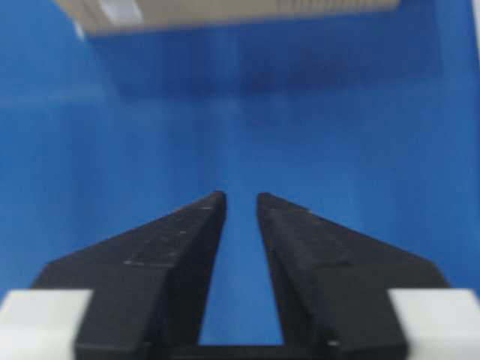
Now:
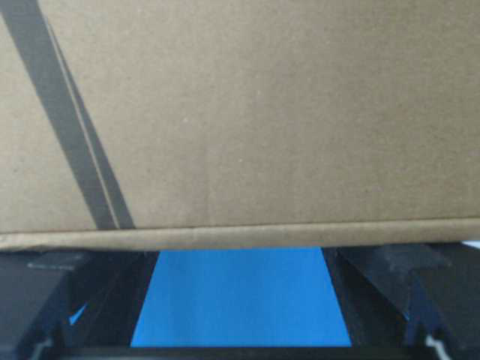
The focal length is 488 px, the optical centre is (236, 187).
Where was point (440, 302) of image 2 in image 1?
on the gripper
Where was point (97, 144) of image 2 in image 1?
out of view
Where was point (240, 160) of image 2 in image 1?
out of view
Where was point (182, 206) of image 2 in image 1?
out of view
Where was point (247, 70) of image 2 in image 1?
out of view
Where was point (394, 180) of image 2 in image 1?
out of view
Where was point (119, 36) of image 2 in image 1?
out of view
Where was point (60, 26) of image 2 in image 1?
out of view
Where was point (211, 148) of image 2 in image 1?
out of view
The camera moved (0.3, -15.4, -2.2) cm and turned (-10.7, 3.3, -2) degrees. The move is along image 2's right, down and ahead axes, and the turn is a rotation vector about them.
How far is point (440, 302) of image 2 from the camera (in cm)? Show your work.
Match in image 1: it moves with the camera, so can't triangulate
Estimated depth ≈ 8.0 cm
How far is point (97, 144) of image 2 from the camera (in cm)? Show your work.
Match in image 1: out of view, so can't triangulate
Estimated depth ≈ 9.1 cm
